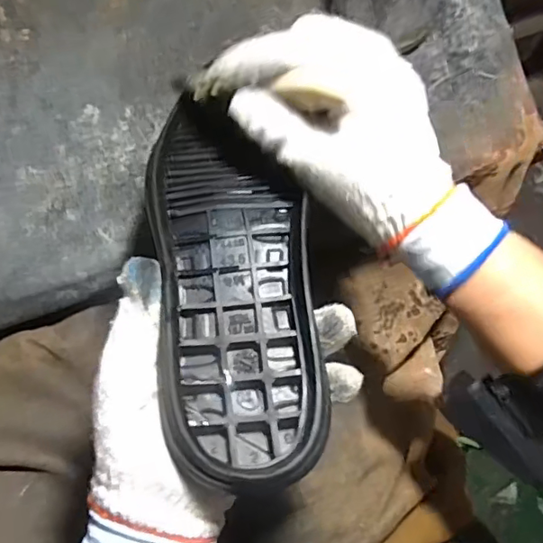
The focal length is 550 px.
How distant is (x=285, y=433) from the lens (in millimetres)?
280

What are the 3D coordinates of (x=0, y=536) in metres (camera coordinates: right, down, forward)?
(-0.213, 0.208, 0.409)

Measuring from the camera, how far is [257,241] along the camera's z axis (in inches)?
12.50

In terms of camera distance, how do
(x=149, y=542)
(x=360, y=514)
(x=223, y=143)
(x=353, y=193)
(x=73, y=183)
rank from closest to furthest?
1. (x=149, y=542)
2. (x=353, y=193)
3. (x=223, y=143)
4. (x=360, y=514)
5. (x=73, y=183)

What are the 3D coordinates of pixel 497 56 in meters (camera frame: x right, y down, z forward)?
(0.196, -0.187, 0.505)

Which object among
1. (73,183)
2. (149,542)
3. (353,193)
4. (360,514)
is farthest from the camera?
(73,183)

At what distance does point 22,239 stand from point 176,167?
0.17 m

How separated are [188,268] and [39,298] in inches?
7.41

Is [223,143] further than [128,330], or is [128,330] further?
[223,143]

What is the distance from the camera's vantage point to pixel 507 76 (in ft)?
1.64

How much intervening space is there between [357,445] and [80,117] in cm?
36.6

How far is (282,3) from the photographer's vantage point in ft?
1.71

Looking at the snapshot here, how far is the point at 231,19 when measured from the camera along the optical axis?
1.685 feet

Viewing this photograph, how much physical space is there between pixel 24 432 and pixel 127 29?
0.37 metres

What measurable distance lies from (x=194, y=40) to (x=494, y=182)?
29.2 cm

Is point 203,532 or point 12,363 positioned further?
point 12,363

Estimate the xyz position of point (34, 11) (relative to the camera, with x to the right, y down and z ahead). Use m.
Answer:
(-0.223, -0.244, 0.512)

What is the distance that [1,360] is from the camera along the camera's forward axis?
44.6cm

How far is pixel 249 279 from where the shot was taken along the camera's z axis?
0.31 metres

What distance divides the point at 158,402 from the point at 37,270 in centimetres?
21.9

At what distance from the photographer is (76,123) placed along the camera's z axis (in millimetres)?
477

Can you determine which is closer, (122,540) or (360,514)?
(122,540)

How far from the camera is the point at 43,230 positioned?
0.44m
